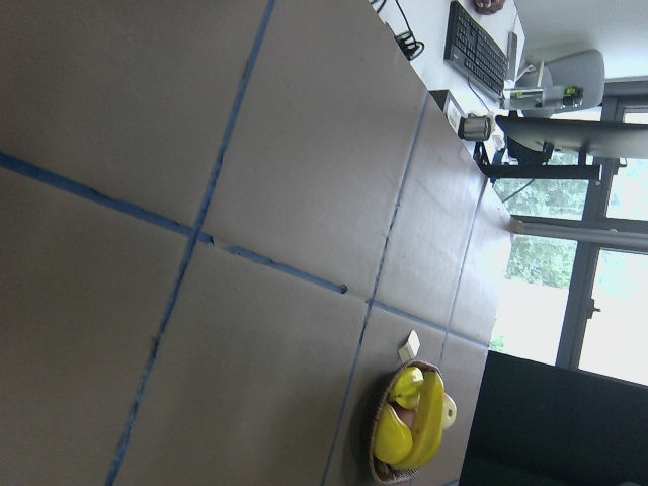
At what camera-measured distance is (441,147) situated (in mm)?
943

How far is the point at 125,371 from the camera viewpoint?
0.425 metres

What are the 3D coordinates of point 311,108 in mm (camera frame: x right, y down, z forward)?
(-17, -172, 591)

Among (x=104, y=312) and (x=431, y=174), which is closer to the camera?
(x=104, y=312)

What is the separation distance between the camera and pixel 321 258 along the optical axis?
0.653 metres

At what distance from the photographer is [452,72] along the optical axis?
1.166 m

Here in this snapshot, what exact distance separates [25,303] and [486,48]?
131.6 cm

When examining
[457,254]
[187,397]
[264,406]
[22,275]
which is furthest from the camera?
[457,254]

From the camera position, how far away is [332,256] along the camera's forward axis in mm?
673

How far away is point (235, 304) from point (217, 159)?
16.1 cm

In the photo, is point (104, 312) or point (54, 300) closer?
point (54, 300)

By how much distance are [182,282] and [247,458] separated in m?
0.258

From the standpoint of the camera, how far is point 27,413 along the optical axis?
36.0 cm

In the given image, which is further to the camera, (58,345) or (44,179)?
(58,345)

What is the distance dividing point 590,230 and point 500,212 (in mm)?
272

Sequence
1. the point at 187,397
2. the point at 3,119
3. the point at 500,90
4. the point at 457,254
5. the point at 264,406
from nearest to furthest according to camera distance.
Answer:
the point at 3,119, the point at 187,397, the point at 264,406, the point at 457,254, the point at 500,90

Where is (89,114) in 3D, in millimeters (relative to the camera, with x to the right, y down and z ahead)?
(-184, -103, 369)

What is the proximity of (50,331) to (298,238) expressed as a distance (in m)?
0.308

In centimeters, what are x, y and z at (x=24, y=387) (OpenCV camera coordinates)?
(-22.7, 10.8, 35.6)

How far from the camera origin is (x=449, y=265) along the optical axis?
1065mm

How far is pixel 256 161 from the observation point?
52.5 centimetres

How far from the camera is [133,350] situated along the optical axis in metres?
0.429

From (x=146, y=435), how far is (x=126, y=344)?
3.92 inches
